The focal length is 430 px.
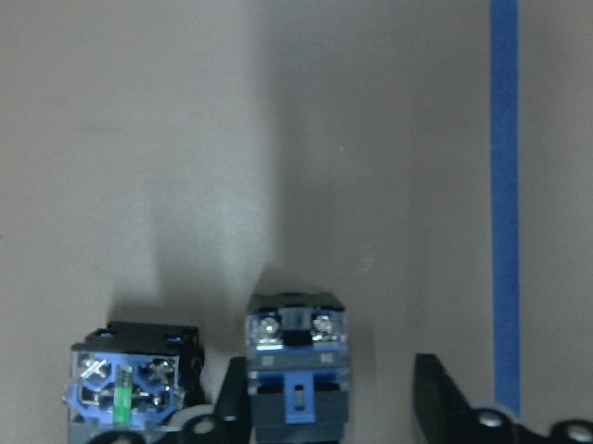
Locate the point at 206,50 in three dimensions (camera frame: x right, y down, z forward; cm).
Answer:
(-3.3, -6.1, 15.1)

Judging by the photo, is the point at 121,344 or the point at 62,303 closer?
the point at 121,344

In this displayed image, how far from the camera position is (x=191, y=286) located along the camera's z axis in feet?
0.520

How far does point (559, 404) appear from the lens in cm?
16.7

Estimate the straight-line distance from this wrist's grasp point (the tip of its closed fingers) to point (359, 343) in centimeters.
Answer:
1.6

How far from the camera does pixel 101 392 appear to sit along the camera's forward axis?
13.2cm

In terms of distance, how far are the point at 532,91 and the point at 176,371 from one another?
6.10 inches

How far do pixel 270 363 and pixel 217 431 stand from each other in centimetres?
2.7

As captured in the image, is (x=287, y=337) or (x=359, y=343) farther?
(x=359, y=343)

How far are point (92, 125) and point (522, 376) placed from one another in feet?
0.609

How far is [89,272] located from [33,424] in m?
0.064

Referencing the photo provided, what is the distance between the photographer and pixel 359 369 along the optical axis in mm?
164

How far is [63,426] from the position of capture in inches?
6.43

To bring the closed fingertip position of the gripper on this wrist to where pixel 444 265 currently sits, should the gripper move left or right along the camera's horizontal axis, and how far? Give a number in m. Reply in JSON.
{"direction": "right", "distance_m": 0.042}

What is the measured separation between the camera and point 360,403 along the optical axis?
0.542ft

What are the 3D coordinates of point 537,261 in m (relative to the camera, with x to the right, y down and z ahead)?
(0.089, 0.014, 0.161)

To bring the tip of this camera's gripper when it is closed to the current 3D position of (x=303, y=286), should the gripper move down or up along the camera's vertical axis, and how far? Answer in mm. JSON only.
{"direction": "up", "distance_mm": 34}

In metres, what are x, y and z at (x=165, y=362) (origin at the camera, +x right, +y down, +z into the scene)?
(-0.041, 0.043, 0.133)

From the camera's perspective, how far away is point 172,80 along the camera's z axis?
0.152 meters

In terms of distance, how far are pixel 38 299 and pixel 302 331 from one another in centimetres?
10.1

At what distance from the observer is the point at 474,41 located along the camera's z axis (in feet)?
0.499

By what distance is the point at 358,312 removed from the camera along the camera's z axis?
0.161 meters

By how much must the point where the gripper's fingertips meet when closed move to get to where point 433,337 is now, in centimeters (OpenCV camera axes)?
(3.8, -1.4, 0.3)

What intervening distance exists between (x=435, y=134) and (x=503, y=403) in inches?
4.23

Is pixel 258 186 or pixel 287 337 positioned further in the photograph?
pixel 258 186
